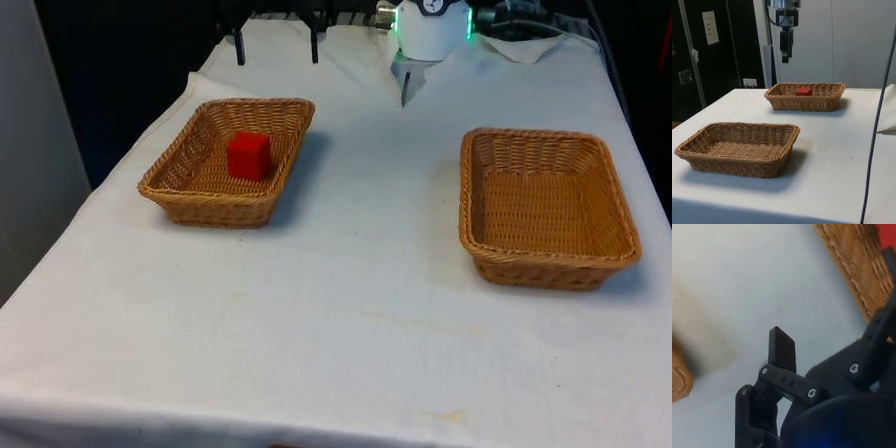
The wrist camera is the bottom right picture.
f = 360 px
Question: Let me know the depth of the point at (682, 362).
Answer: By my estimate, the point at (682, 362) is 473 millimeters from the camera.

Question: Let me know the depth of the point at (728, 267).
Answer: By my estimate, the point at (728, 267) is 457 millimeters from the camera.

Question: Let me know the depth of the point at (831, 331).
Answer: By my estimate, the point at (831, 331) is 505 millimeters from the camera.

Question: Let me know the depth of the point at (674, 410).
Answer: By my estimate, the point at (674, 410) is 616 millimeters from the camera.

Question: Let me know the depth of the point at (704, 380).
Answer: By my estimate, the point at (704, 380) is 572 millimeters from the camera.

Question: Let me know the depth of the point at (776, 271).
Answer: By my estimate, the point at (776, 271) is 456 millimeters from the camera.

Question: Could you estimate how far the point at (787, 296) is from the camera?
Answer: The distance between the camera and the point at (787, 296) comes out to 476 millimeters.

